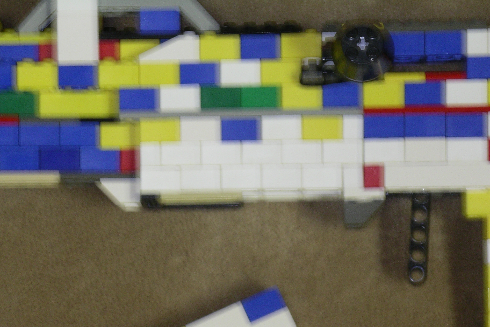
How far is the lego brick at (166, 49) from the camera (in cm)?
120.4
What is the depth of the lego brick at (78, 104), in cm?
120.1
